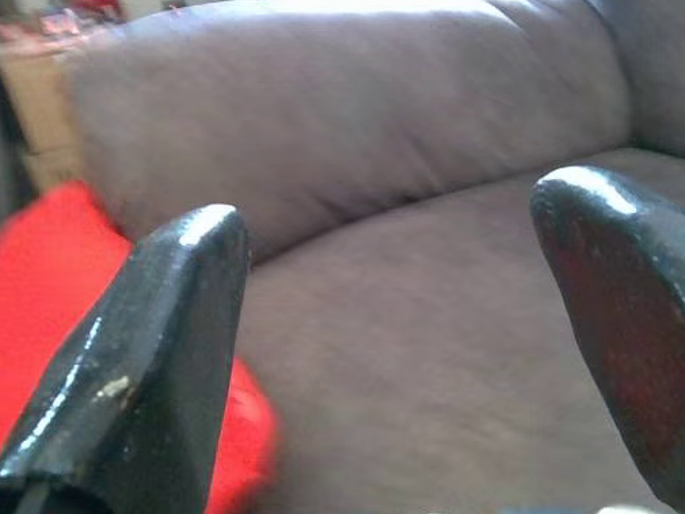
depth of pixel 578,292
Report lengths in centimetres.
Approximately 8.9 centimetres.

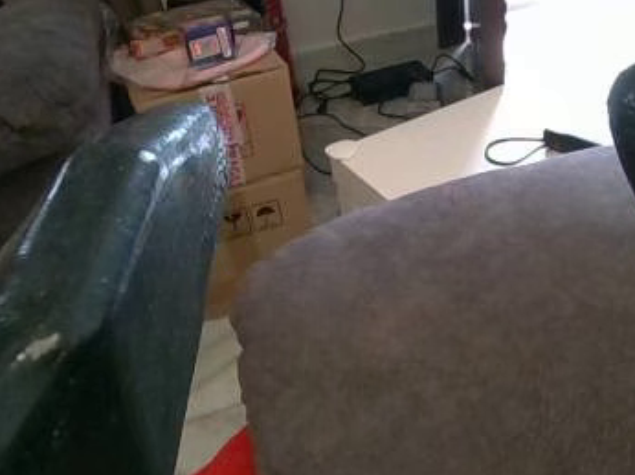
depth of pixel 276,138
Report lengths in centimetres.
Approximately 111.0 centimetres.

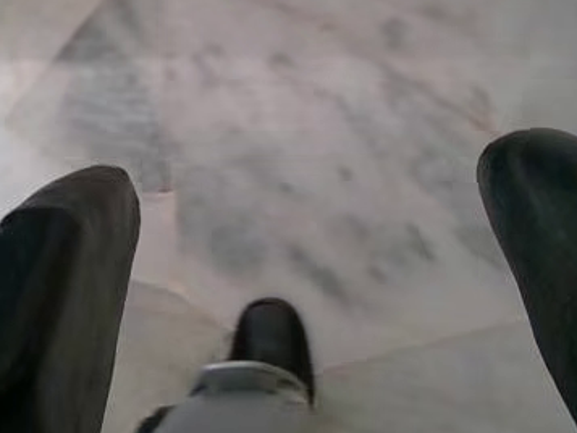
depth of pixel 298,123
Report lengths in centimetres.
Approximately 63.6 centimetres.

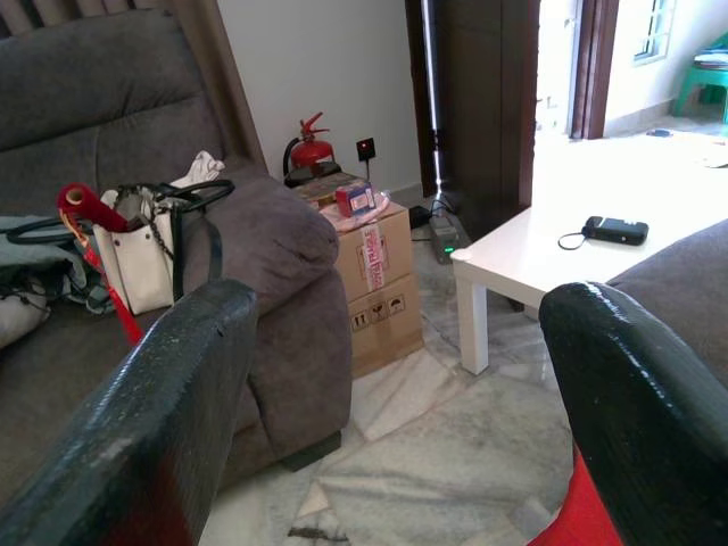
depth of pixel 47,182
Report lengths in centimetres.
Approximately 98.1 centimetres.

